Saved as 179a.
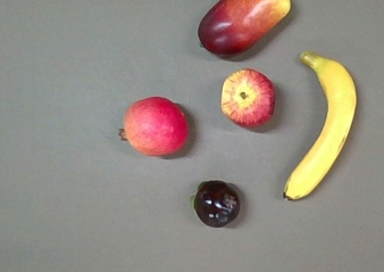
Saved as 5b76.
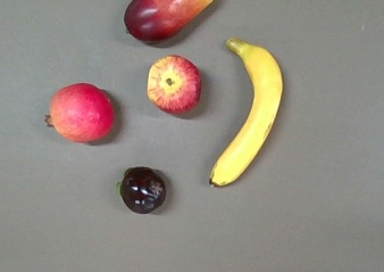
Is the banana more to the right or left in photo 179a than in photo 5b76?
right
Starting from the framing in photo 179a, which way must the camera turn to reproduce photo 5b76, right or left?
right
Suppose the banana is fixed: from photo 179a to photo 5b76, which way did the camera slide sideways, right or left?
right
